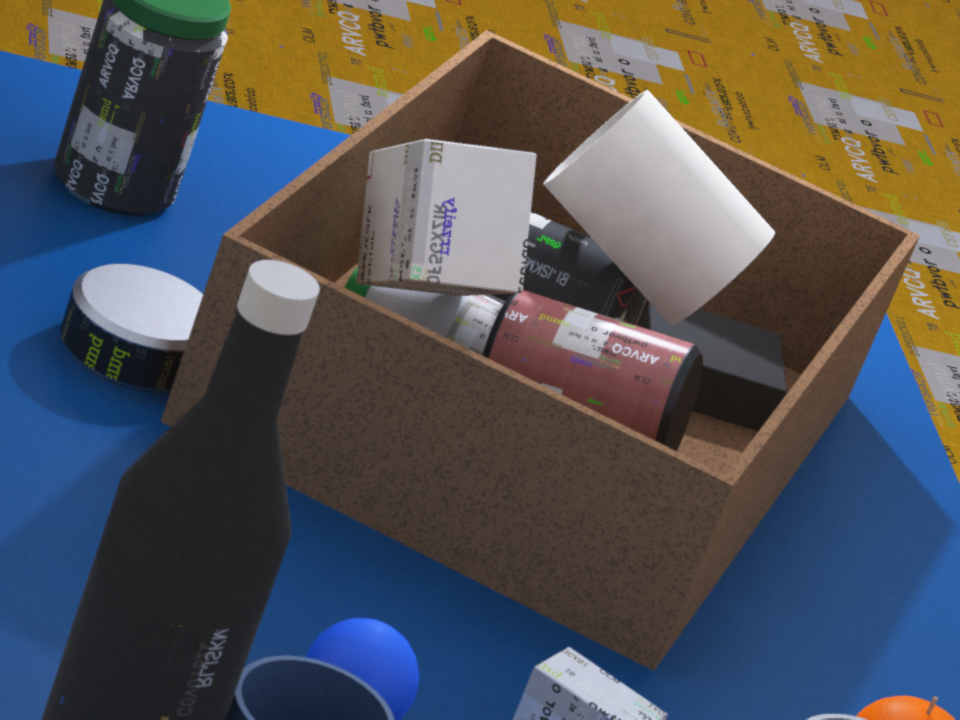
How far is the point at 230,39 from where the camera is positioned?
416.0 centimetres

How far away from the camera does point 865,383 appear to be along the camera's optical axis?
87.09 inches

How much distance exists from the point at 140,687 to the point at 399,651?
0.23m

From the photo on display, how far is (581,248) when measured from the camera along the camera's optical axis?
204.3 centimetres

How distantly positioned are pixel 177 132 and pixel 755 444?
43.3cm

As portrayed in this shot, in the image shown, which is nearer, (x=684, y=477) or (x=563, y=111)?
(x=684, y=477)

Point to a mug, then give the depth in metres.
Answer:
[660, 208], 1.972 metres

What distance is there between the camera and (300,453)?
1.87m

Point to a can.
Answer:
(600,363)

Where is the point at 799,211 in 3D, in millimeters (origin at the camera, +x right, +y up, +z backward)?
(197, 91, -2148)

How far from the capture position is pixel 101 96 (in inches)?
80.52

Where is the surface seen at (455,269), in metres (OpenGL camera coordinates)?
(-0.013, 0.048, -1.868)

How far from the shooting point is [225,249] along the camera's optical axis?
1.84m

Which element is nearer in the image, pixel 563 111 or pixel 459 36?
pixel 563 111

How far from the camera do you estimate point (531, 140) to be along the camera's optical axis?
2.19m

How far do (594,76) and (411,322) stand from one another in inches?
103.39

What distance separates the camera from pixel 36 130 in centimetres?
213.9

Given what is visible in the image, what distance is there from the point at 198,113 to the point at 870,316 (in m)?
0.42

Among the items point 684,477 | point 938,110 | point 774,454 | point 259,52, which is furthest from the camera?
point 938,110
